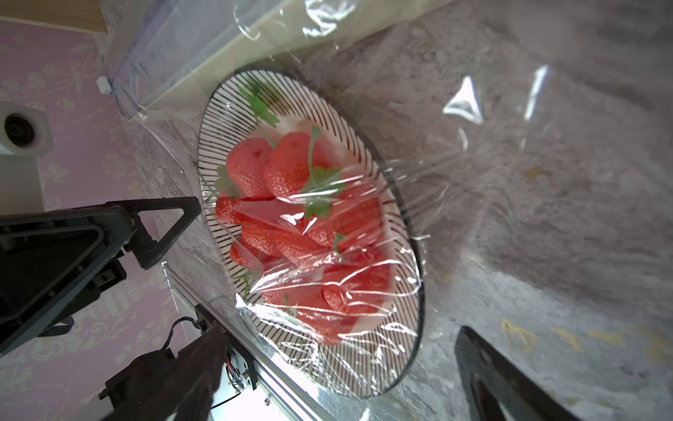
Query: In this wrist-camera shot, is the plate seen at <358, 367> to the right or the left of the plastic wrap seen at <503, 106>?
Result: left
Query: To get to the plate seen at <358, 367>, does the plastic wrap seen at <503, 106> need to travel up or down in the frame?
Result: down
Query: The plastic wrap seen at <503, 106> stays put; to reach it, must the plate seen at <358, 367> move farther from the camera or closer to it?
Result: closer
